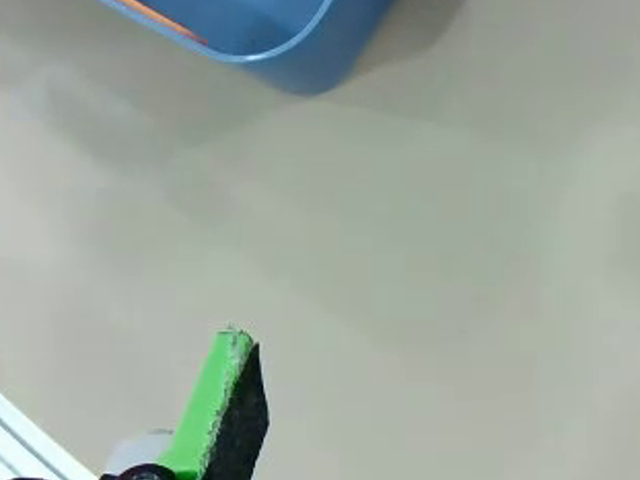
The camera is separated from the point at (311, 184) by 392 millimetres.
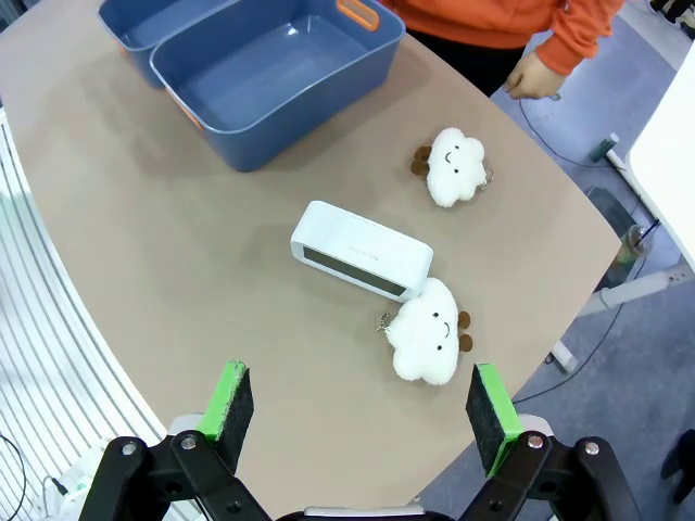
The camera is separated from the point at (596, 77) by 1720 millimetres.
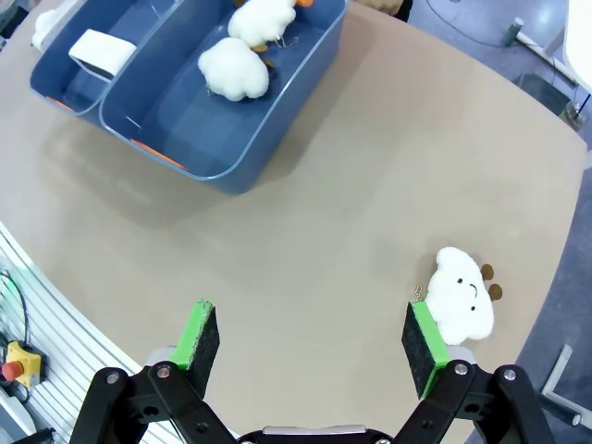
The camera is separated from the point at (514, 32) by 1202 millimetres.
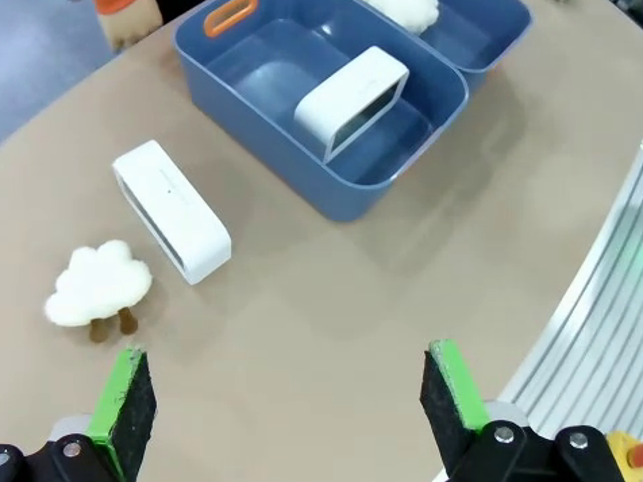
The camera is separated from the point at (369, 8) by 512 millimetres.
